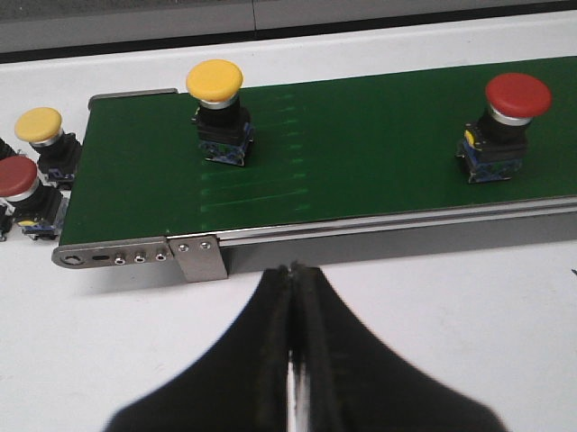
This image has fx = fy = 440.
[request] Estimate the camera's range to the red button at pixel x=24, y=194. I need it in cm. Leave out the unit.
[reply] 34.1
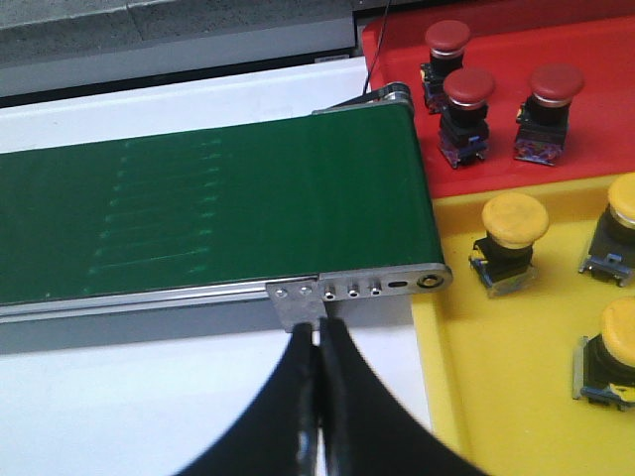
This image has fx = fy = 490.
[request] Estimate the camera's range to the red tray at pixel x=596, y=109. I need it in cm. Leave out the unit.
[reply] 44.0
